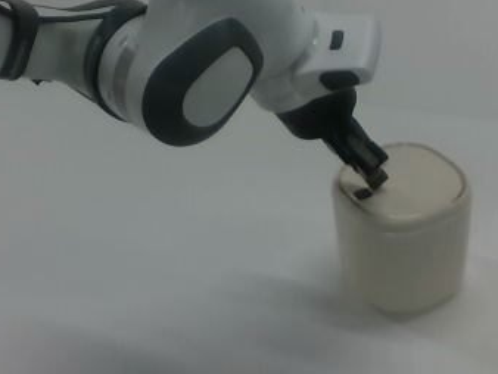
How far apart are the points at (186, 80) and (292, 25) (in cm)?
11.6
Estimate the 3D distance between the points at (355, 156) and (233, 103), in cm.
21.1
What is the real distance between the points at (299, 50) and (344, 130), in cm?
10.7
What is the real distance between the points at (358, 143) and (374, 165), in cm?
2.5
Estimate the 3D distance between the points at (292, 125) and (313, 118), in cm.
2.4
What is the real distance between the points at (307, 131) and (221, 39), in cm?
16.7
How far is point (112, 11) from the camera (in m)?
0.769
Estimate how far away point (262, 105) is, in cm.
79.6
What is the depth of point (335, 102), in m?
0.802
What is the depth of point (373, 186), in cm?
91.8
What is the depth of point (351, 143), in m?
0.831
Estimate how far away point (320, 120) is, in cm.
80.4
